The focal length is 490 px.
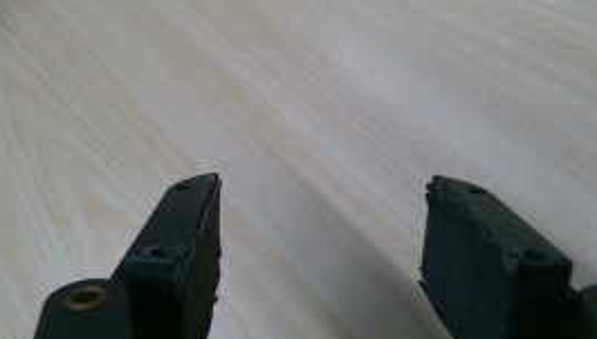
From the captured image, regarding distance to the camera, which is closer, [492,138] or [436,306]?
[436,306]

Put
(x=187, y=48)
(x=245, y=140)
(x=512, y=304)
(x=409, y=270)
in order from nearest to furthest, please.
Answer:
1. (x=512, y=304)
2. (x=409, y=270)
3. (x=245, y=140)
4. (x=187, y=48)

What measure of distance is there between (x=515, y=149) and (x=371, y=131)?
4.1 centimetres

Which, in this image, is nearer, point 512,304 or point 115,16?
point 512,304

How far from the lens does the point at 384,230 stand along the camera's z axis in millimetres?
139

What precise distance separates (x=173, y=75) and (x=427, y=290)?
0.121m

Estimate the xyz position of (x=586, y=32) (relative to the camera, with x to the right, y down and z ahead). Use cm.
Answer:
(8.5, -4.0, 14.8)

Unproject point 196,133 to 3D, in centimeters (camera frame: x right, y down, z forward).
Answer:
(-3.6, -1.3, 16.9)

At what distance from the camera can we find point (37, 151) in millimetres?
185

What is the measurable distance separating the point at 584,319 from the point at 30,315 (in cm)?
15.7

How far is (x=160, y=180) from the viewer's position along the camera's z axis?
6.47 inches

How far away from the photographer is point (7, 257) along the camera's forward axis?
167 millimetres

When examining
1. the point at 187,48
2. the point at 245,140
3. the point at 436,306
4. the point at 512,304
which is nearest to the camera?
the point at 512,304

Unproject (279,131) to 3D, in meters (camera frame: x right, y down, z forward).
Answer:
(-0.006, -0.012, 0.160)

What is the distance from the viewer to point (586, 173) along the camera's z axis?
131mm

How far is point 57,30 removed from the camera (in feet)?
0.693

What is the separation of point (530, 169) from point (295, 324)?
0.077m

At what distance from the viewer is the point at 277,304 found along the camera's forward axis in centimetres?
13.7

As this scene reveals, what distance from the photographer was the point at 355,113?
6.15 inches

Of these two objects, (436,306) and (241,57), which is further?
(241,57)

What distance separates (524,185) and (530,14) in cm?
5.8

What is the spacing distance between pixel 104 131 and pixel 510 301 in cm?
15.4

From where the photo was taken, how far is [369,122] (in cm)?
15.4
